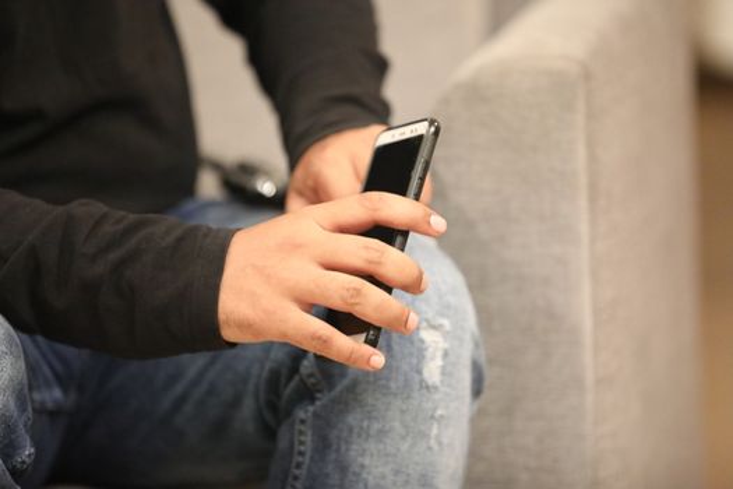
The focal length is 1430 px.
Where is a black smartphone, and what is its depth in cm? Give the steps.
Pixel: (401, 180)
Edges: (353, 334), (415, 122)
Apparent span = √((415 − 353)² + (334 − 122)²) = 221 px
True span ≈ 15.2 cm
Depth = focal length × true span / apparent span = 1430 × 15.2 / 221 = 98.4 cm
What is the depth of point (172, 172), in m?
1.245
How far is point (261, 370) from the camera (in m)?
1.116
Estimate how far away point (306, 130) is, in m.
1.145
